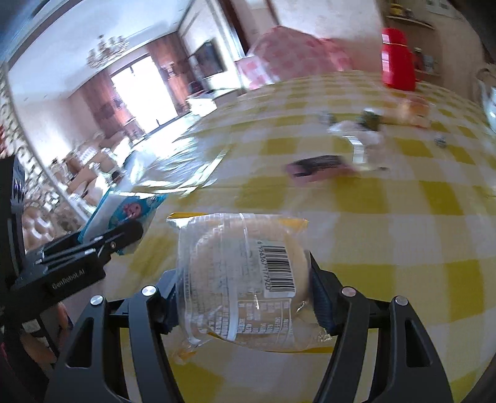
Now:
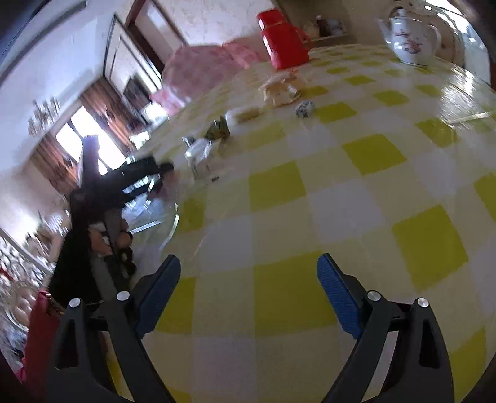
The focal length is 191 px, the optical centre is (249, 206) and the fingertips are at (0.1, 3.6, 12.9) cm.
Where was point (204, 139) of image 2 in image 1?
[358, 124]
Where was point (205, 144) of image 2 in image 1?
[363, 130]
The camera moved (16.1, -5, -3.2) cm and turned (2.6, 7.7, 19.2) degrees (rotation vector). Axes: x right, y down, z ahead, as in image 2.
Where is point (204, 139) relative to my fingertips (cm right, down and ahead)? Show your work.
Match in image 1: (358, 124)
Lens distortion: too large to triangulate
Estimated depth ≈ 30.6 cm
Right of the camera ≈ -7.6 cm
Down from the camera ≈ -11.4 cm
From the fingertips = (right, down, depth) - fingertips = (-7.6, -11.4, 30.6) - (0.1, 3.6, 12.9) = (-7.7, -15.0, 17.7) cm
Would the fingertips close on that exact spot? no
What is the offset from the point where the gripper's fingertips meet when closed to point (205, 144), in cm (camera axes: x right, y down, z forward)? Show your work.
Match in image 1: (363, 130)
Lens distortion: too large to triangulate
Estimated depth ≈ 29.2 cm
Right of the camera ≈ -7.2 cm
Down from the camera ≈ -9.9 cm
From the fingertips = (right, down, depth) - fingertips = (-7.2, -9.9, 29.2) - (0.1, 3.6, 12.9) = (-7.3, -13.5, 16.3) cm
Would the fingertips close on that exact spot? no
